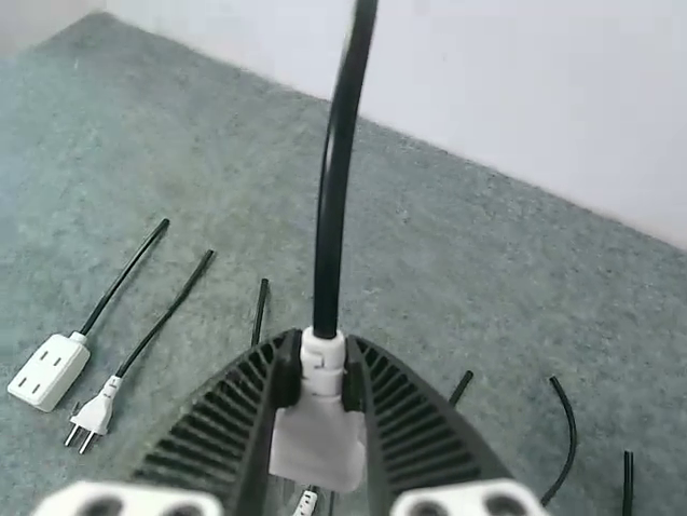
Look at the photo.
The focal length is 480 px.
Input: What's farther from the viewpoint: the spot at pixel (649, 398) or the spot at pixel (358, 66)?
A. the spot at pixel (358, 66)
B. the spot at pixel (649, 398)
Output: B
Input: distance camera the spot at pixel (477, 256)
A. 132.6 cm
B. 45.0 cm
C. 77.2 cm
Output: B
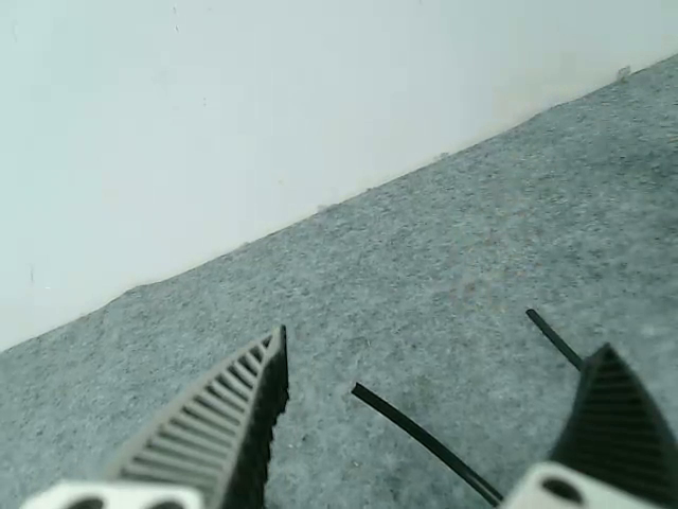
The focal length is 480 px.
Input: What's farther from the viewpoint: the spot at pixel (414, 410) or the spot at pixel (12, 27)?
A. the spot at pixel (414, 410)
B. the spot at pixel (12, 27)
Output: B
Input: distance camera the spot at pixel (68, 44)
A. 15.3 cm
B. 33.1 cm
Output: B
